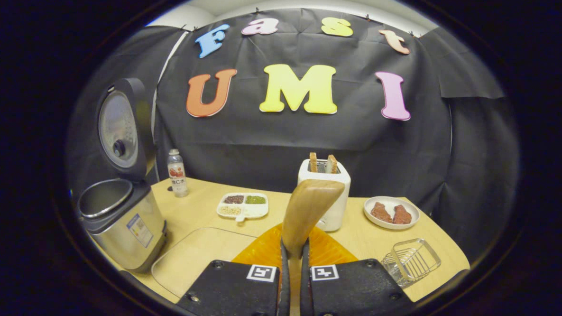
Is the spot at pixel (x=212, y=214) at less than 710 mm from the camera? Yes.
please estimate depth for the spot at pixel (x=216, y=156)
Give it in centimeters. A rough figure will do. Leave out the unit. 70
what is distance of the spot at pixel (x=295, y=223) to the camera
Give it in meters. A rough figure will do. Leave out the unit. 0.09
